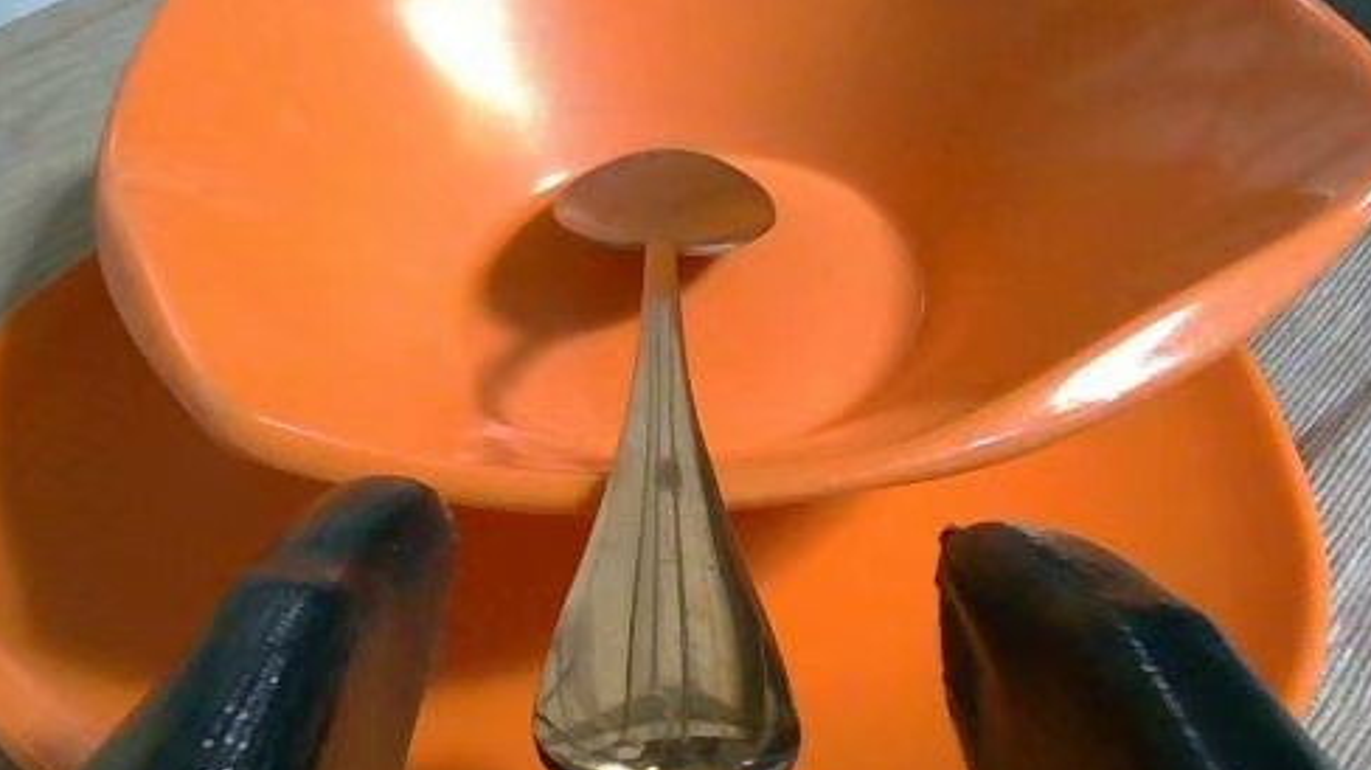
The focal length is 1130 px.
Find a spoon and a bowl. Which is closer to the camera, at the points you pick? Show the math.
Spoon: pixel (664, 706), depth ≈ 9.3 cm
Bowl: pixel (383, 80), depth ≈ 23.6 cm
Compare the depths: 9.3 < 23.6
Closer to the camera: spoon
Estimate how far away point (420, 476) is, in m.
0.125
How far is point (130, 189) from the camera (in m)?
0.178
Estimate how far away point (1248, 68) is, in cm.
17.6
